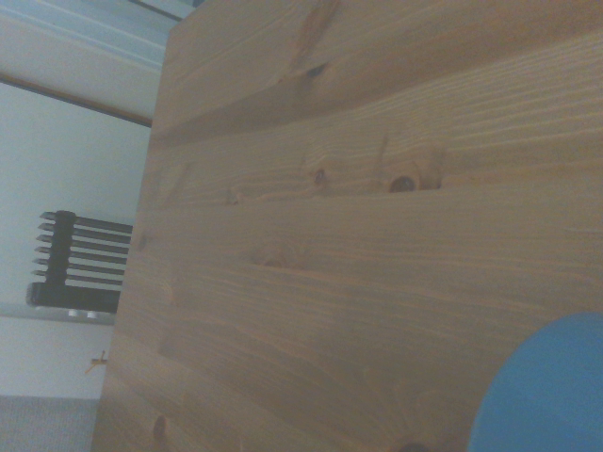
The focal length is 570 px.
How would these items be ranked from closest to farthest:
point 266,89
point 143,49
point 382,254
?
1. point 382,254
2. point 266,89
3. point 143,49

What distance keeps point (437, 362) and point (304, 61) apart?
24.3cm

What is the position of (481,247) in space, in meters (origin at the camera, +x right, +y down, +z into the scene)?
(0.079, 0.006, 0.246)

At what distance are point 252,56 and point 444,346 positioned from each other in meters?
0.325

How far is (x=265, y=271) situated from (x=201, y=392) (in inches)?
4.72

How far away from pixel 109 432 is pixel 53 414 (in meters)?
0.099

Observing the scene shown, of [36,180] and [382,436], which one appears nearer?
[382,436]

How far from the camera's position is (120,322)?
0.651m

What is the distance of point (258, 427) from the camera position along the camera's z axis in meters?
0.367

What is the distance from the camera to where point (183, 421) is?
0.462 metres

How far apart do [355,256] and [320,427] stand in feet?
0.315

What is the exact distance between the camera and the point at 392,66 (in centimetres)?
32.2

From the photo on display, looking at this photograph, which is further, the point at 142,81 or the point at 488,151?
the point at 142,81

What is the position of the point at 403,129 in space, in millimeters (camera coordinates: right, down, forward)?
(56, -55, 303)

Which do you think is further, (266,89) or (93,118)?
(93,118)

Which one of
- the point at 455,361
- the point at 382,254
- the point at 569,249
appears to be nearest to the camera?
the point at 569,249

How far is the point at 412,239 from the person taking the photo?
28.2 cm

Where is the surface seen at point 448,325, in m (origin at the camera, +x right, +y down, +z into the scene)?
(0.066, 0.041, 0.253)

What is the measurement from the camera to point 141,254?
24.88 inches

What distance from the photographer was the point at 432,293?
0.866ft

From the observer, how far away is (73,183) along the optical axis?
2206 millimetres

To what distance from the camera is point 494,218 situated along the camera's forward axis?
0.799ft

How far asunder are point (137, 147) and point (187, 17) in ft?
5.882
